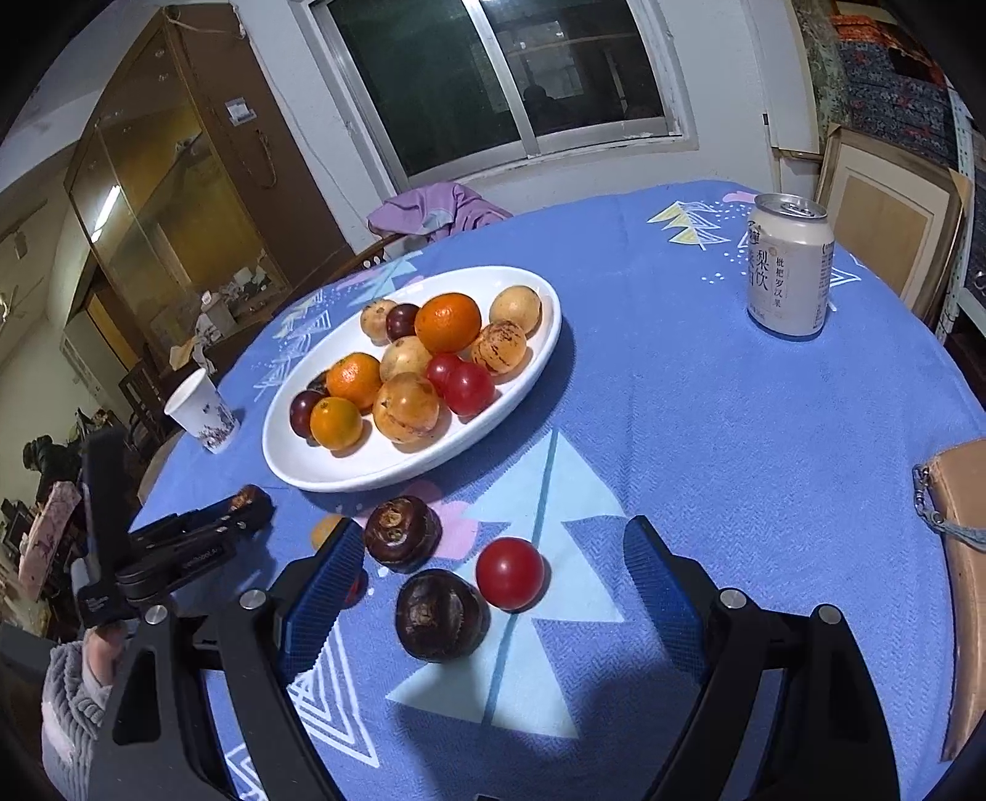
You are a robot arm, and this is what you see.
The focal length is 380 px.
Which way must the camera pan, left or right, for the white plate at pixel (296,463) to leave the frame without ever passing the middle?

right

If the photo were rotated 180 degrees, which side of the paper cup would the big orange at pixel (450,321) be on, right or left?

left

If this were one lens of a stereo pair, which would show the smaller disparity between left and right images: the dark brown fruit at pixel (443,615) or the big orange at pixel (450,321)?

the big orange

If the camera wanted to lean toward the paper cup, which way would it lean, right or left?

left

